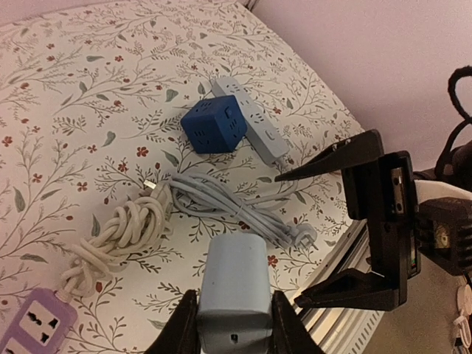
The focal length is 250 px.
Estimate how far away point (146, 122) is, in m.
0.35
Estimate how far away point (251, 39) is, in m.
0.60
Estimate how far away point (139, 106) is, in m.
0.35
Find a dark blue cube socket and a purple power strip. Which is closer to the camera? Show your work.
Dark blue cube socket: at (214, 125), depth ≈ 30.2 cm
Purple power strip: at (38, 330), depth ≈ 15.3 cm
Comparison: 15.3 < 30.2
Answer: purple power strip
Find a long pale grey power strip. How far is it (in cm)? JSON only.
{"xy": [262, 136], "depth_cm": 39.0}
